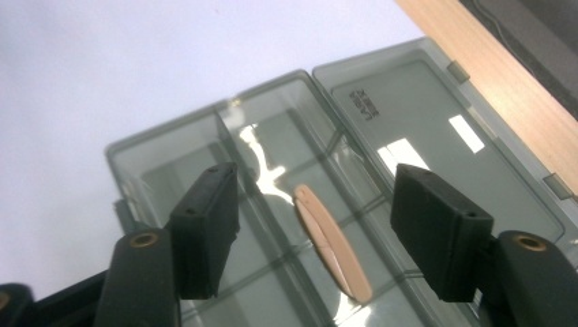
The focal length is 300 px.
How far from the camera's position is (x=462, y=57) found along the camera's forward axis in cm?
29.4

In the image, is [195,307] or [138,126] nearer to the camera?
[195,307]

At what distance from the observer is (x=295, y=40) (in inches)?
10.14

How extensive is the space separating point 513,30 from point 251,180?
4.859ft

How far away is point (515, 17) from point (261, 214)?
156.4 cm

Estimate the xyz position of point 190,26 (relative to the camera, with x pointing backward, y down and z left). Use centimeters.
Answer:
(-25.0, -11.6, 8.3)

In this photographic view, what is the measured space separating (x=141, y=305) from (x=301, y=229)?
5.88 inches

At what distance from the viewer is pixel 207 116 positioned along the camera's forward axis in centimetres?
18.2

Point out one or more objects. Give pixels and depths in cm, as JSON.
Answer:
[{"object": "box", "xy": [169, 169], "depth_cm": 20.0}]

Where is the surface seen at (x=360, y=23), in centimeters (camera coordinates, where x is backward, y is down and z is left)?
(-27.3, -12.9, -6.7)

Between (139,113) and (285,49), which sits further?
(285,49)

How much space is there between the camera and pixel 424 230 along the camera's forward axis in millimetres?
82

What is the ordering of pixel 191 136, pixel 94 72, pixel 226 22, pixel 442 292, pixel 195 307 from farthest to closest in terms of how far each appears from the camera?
pixel 226 22
pixel 94 72
pixel 191 136
pixel 195 307
pixel 442 292

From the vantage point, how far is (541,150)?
0.257 meters

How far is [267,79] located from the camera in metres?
0.239

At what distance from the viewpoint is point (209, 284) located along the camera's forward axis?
2.76 inches

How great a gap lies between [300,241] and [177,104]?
134 mm

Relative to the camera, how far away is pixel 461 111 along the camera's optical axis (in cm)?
23.8
